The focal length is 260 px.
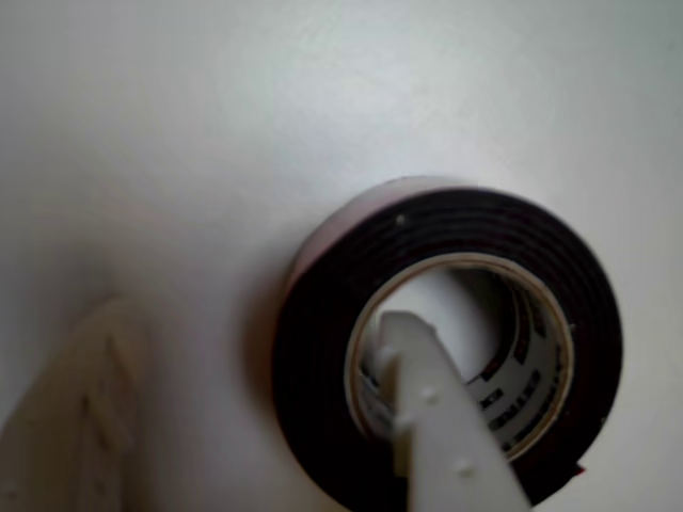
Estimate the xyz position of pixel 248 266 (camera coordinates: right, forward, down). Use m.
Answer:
(-0.040, 0.123, 0.005)

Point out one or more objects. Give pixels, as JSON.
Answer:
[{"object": "roll", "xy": [319, 352]}]

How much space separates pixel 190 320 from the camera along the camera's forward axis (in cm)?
12.4

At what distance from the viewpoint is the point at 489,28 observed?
116 mm

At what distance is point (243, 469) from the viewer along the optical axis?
13.4cm

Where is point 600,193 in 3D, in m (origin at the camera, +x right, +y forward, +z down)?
(0.131, 0.128, -0.031)

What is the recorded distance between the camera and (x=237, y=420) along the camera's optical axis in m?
0.131

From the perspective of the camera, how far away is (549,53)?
0.389 feet

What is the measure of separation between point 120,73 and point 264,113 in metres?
0.062

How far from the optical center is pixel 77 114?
11.0 cm

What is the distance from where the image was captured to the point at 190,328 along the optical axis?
12.4 cm

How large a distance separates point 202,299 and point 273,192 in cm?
6.0

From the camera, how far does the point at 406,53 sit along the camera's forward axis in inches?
4.56

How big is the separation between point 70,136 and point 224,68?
0.072m
